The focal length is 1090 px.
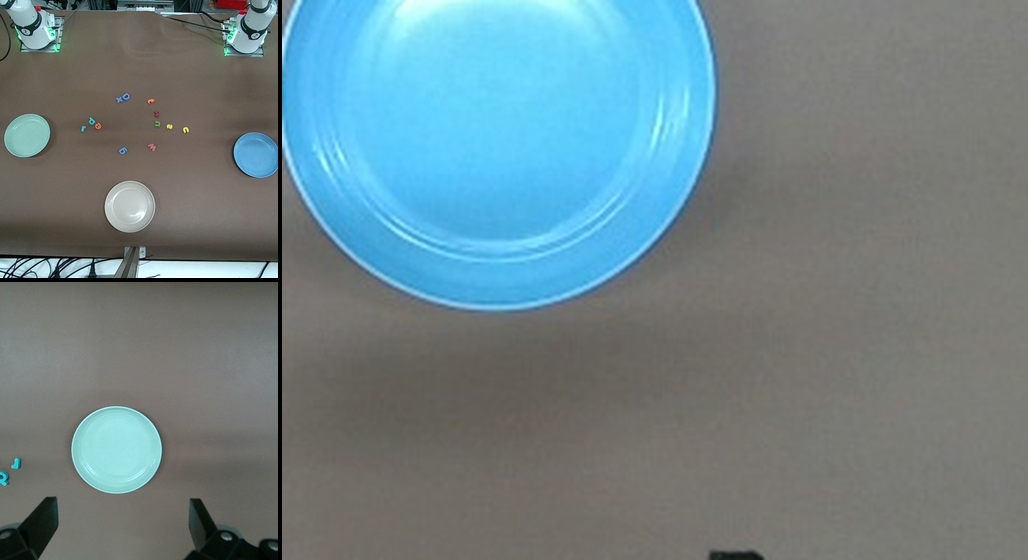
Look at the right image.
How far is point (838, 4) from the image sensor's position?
0.518m

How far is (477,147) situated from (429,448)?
154mm

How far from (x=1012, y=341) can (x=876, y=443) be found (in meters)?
0.082

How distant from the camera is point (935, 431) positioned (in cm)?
58.2

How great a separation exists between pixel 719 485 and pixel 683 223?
0.444 ft

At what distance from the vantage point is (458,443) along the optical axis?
545 millimetres

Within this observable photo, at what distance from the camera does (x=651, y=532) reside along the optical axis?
57.3 cm

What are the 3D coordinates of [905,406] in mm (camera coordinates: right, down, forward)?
(120, 61, 576)

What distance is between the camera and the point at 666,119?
50.7 cm

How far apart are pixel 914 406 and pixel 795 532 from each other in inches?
3.41

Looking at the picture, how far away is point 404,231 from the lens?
0.503 meters

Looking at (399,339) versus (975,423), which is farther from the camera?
(975,423)

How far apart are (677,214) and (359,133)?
6.16 inches

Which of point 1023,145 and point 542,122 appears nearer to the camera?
point 542,122

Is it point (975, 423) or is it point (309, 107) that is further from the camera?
point (975, 423)

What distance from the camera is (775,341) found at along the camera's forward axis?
21.93 inches

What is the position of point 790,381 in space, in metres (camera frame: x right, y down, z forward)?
(0.064, 0.048, 0.563)

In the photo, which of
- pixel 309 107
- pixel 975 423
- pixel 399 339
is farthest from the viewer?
pixel 975 423

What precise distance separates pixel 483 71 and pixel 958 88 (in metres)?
0.224

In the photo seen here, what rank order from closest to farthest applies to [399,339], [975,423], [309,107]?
[309,107] → [399,339] → [975,423]

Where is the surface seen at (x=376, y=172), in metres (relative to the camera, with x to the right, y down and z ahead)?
(-0.130, -0.050, 0.498)

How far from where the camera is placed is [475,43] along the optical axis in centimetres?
49.1

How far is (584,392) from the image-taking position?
21.59 inches
